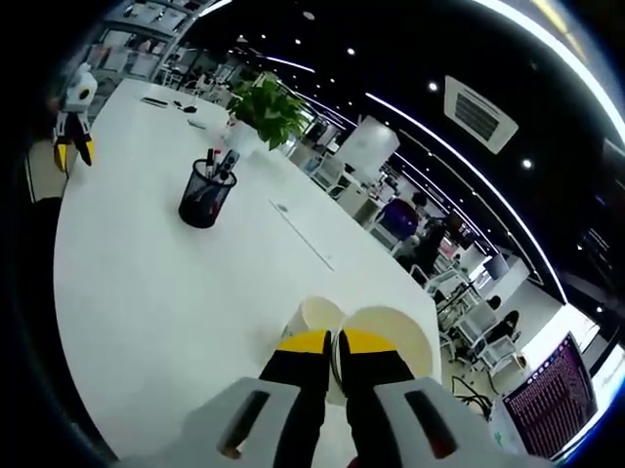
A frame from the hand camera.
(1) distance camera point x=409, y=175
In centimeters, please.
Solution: About 515.7 cm.
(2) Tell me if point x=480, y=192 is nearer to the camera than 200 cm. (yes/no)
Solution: no
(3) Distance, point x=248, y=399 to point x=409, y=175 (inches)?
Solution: Close to 230.6 in.
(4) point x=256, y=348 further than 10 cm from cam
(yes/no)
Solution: yes
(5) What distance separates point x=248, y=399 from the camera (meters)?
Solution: Roughly 0.050 m.
